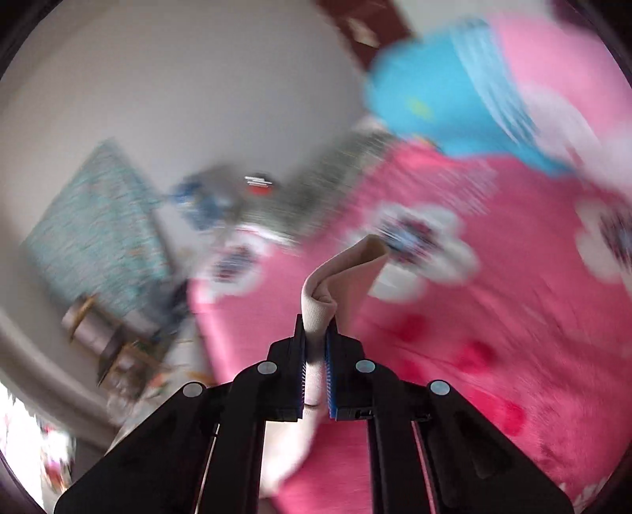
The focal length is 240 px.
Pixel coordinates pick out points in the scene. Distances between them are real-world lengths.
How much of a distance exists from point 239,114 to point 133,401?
216.6 cm

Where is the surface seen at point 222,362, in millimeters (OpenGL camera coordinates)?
(-165, -184, -395)

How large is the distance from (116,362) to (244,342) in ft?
4.180

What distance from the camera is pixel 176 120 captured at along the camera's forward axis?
1325mm

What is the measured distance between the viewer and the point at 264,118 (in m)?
1.673

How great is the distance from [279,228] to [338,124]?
1.973 m

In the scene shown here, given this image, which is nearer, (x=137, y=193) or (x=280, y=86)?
(x=137, y=193)

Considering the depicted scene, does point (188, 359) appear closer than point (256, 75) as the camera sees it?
Yes

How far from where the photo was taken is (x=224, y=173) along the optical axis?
1675mm

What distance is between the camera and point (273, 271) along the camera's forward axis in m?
0.502

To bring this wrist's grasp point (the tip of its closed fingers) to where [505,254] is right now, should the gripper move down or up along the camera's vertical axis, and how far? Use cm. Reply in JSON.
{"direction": "up", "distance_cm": 4.6}

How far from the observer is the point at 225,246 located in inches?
27.20

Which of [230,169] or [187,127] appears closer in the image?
[187,127]

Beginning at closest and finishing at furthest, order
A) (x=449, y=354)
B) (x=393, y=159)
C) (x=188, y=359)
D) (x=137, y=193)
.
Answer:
(x=449, y=354), (x=188, y=359), (x=393, y=159), (x=137, y=193)

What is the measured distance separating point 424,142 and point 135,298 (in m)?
2.086

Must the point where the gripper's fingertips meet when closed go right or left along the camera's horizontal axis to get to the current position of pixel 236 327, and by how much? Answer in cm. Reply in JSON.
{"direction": "left", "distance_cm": 14.5}

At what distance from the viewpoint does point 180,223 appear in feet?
5.341

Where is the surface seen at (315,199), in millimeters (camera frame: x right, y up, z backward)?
(3, 146, -556)

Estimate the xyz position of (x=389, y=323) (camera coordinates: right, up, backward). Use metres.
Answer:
(0.099, -0.081, -0.302)

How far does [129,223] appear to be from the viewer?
1.400m

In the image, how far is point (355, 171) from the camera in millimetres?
588

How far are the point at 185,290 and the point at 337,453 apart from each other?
64.60 inches

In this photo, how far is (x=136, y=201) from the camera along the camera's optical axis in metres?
1.381

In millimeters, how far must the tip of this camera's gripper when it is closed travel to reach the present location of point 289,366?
45

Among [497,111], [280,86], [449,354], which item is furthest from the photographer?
[280,86]

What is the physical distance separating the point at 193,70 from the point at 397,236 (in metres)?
1.902

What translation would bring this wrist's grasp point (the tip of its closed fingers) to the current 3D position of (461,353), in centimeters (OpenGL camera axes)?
(16.5, -6.7, -9.4)
